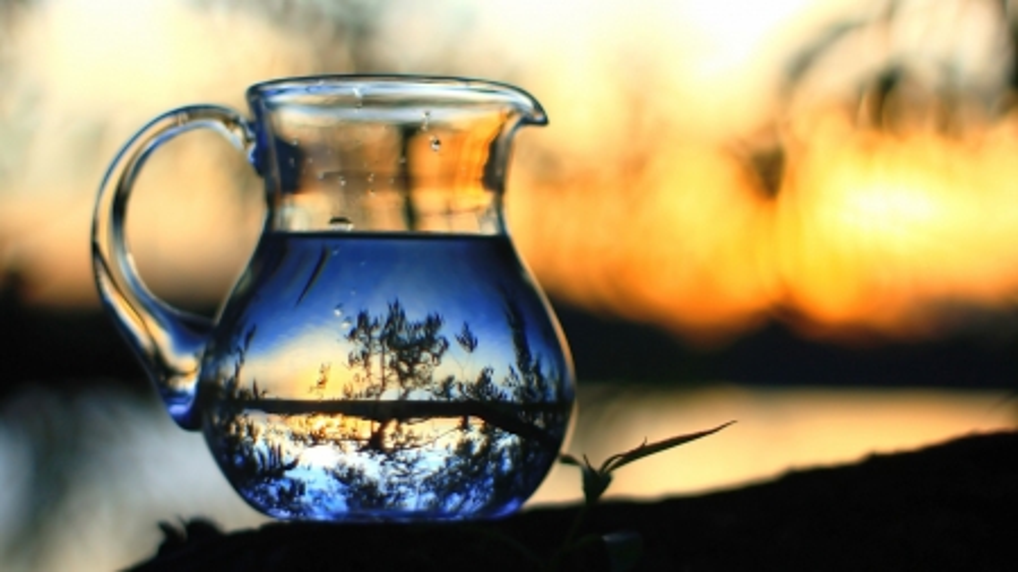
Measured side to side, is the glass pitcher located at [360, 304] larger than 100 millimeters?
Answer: yes
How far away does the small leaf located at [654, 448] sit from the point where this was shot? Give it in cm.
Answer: 74.0
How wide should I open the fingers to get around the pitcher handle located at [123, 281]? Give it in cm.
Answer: 6.0
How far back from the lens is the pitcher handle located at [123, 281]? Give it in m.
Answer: 0.943
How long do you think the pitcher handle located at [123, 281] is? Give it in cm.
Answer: 13.6
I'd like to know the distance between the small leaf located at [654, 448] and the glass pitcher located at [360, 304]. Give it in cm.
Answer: 15.8
